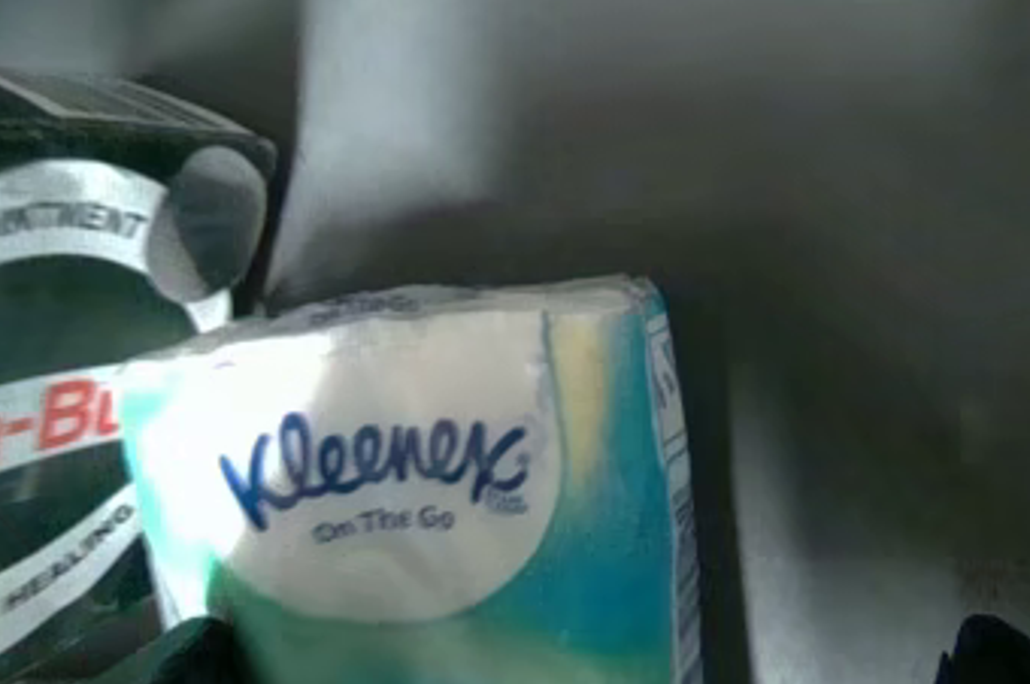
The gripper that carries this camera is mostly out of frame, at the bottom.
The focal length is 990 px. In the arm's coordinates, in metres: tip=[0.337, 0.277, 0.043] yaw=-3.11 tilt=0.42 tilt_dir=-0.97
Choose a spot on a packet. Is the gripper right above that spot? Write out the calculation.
Packet: pixel (407, 446)
Where the gripper would land: (570, 676)
Error right in the image ≈ -0.010 m
Error up in the image ≈ 0.025 m
Image right, in the arm's axes = (cos(yaw), sin(yaw)) = (cos(-3.11), sin(-3.11)) = (-1.000, -0.032)
Image up, in the arm's axes = (-sin(yaw), cos(yaw)) = (0.032, -1.000)
Move = error right × image right + error up × image up = -0.010 × (-1.000, -0.032) + 0.025 × (0.032, -1.000) = (0.011, -0.025) m
Goal = tip + move = (0.337, 0.277) + (0.011, -0.025) = (0.348, 0.252) m
Length of the move = √(0.011² + (-0.025)²) = 0.027 m
Lined up (within 0.02 m)? 0.027 ≥ 0.02, so no
